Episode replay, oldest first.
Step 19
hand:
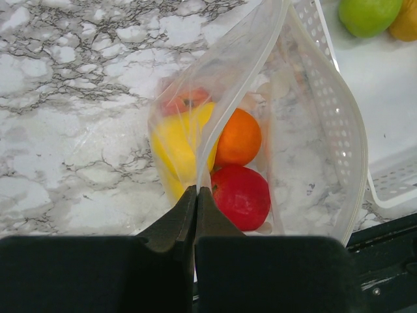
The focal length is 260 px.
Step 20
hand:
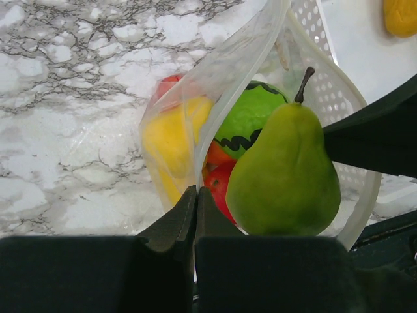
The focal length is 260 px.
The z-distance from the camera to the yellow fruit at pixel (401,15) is 34.2cm.
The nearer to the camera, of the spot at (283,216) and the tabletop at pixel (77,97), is the spot at (283,216).
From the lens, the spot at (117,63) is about 34.3cm away.
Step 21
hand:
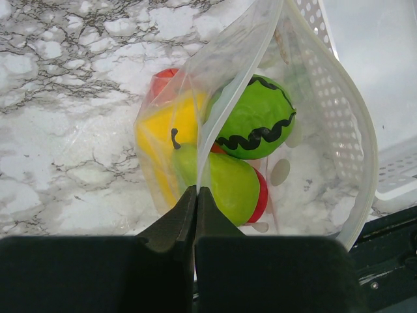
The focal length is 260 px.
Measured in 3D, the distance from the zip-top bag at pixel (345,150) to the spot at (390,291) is 27.4cm.
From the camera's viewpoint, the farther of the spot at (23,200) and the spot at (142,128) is the spot at (23,200).
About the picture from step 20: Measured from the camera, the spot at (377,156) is 14.3cm away.
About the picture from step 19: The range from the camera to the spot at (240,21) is 35.9cm.
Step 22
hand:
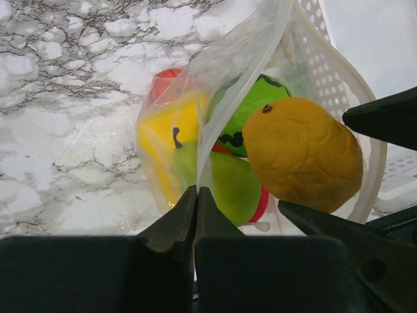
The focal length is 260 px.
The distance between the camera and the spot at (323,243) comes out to 3.3cm.
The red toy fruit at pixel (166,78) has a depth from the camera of 31.3cm.
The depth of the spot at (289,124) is 13.6cm.
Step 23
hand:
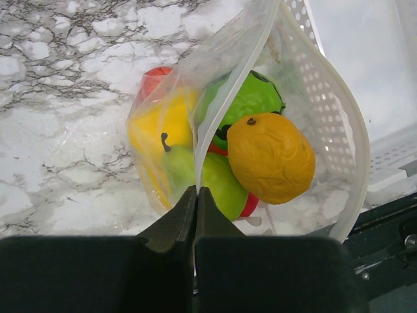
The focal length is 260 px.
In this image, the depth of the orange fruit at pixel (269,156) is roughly 17.0cm.
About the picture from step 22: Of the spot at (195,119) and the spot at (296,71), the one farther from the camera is the spot at (296,71).
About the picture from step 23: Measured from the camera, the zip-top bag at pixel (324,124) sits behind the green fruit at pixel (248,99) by 13.5cm.
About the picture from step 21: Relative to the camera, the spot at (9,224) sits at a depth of 33.6cm.
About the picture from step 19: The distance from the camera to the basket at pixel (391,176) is 36.9cm.
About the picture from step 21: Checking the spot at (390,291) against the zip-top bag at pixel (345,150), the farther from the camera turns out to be the spot at (390,291).
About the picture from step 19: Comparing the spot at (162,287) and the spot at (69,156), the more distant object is the spot at (69,156).
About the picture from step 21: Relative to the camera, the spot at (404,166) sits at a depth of 35.6cm.
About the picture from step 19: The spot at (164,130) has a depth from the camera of 25.7cm.
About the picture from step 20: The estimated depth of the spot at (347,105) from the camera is 29.8cm.
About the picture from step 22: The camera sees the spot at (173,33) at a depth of 33.8cm.
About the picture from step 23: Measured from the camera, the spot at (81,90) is 33.1cm away.
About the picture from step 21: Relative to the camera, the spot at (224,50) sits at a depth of 34.2cm.
